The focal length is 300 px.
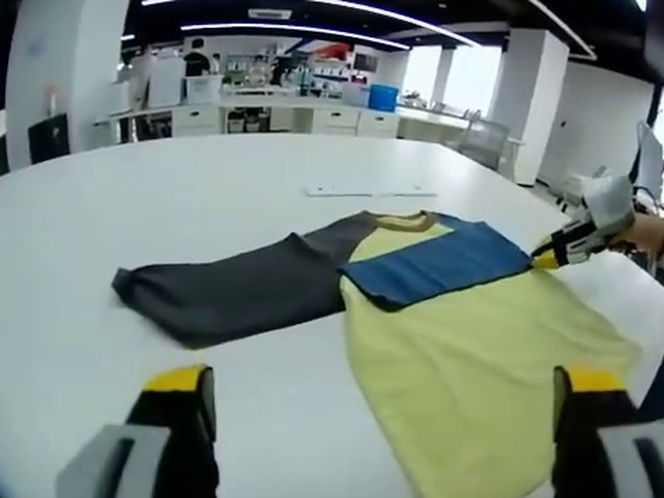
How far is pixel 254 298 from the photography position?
0.294 meters

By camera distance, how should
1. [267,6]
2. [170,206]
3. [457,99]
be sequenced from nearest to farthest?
[170,206] → [267,6] → [457,99]

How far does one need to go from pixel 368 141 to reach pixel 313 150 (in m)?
0.311

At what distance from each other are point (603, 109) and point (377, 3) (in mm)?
4423

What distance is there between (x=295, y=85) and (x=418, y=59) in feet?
10.766

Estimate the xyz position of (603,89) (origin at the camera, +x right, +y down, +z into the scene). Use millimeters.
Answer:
(4275, -2696, 2686)

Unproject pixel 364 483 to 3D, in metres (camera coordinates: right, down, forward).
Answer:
(0.014, 0.157, 0.150)

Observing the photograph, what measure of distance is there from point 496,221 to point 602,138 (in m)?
4.910

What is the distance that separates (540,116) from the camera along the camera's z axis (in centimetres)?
325.5

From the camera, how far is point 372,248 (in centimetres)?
39.9

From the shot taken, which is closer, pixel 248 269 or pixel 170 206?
pixel 248 269

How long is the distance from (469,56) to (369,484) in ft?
23.030

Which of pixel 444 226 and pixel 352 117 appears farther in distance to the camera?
pixel 352 117

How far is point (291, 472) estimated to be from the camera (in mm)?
156

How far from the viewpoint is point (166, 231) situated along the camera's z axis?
39.8 cm

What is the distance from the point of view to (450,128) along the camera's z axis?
117.87 inches

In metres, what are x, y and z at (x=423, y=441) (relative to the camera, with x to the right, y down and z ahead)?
(0.062, 0.144, 0.177)

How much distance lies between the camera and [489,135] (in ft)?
8.207

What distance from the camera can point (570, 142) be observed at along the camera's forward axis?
3.565 metres

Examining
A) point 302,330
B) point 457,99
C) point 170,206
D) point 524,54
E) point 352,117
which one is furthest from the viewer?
point 457,99

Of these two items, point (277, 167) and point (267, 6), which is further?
point (267, 6)

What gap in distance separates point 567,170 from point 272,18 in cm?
661.6

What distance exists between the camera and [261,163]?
0.701m
